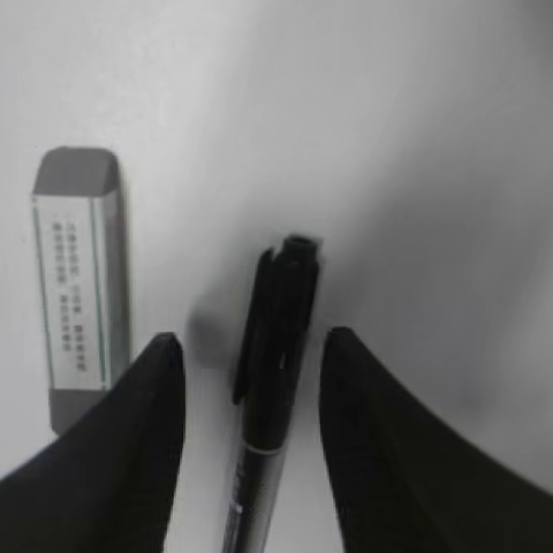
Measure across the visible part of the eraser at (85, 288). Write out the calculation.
Actual size ≈ 1.9 cm
Edge pixels: (41, 292), (128, 285)
Size in the image = √((128 - 41)² + (292 - 285)²) = 87 px
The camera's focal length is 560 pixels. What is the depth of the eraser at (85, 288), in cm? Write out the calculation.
Depth = focal length · actual size / size in the image = 560 · 1.9 / 87 = 12.2 cm
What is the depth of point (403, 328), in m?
0.13
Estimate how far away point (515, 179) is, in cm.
12.2
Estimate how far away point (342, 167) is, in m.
0.12
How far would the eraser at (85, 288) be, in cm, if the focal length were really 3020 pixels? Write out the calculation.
Depth = focal length · actual size / size in the image = 3020 · 1.9 / 87 = 66.0 cm
